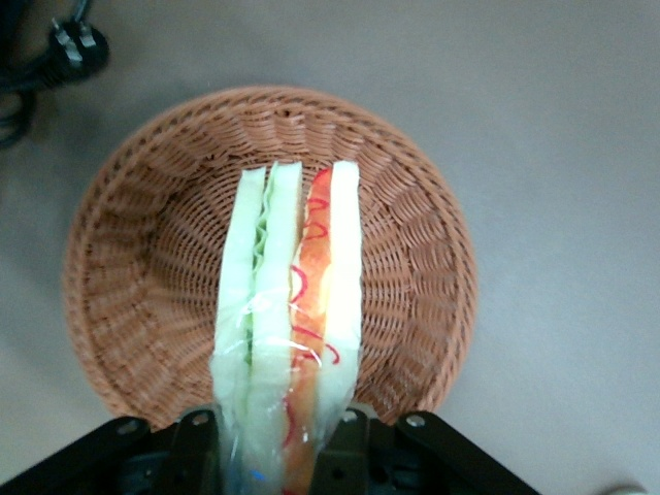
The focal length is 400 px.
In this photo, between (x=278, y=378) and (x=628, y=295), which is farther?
(x=628, y=295)

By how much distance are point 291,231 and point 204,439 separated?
0.067 metres

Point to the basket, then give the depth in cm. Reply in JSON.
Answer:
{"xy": [135, 258], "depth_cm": 31.2}

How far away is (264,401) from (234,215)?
64mm

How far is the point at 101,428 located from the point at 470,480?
95mm

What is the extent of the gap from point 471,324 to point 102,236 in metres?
0.272

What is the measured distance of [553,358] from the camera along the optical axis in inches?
13.72

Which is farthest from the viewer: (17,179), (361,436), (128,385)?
(17,179)

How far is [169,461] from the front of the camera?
9.0 centimetres

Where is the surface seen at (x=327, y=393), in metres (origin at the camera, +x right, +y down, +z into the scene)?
(-0.001, 0.040, 0.114)

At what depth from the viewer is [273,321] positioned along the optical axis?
0.120m

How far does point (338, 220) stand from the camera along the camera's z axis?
0.447 ft

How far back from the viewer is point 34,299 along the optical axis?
343mm

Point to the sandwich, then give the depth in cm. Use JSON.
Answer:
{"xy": [289, 309], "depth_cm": 12.2}

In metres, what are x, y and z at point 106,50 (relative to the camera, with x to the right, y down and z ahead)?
(-0.172, -0.155, 0.303)

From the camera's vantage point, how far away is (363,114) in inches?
10.39

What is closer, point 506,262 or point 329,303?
point 329,303

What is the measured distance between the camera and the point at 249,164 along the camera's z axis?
1.016 ft

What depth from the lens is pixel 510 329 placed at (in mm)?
345
